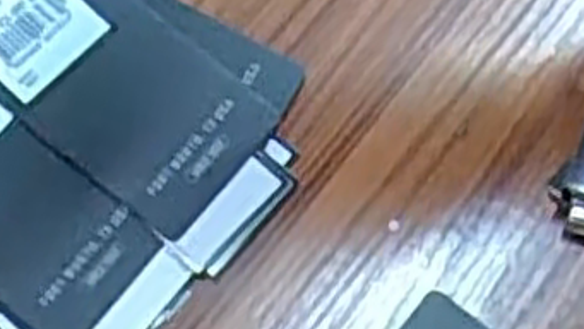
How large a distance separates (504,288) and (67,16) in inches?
5.94

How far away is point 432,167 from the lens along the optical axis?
367 mm

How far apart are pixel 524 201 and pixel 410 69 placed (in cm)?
5.3

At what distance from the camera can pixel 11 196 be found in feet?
1.172

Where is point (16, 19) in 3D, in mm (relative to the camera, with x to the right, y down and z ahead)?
(-82, -43, 368)

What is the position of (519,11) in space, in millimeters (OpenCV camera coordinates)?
(70, -47, 376)

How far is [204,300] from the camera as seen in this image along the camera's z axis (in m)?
0.356

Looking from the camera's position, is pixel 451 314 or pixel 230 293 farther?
pixel 230 293

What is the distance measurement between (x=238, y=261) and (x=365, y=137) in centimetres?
5.2

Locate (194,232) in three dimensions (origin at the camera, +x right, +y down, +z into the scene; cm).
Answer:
(-2.8, 1.9, 35.9)

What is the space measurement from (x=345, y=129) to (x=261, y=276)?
0.165ft

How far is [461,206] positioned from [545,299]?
0.036 metres

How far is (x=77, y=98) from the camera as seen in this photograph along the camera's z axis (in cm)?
36.3

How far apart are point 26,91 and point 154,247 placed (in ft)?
0.195

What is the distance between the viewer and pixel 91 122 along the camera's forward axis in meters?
0.362

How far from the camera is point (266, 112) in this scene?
36.5cm

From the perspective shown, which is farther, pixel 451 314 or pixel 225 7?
pixel 225 7

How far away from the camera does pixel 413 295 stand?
0.357m

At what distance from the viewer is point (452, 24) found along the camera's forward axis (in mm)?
376

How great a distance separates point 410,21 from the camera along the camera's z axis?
377 millimetres
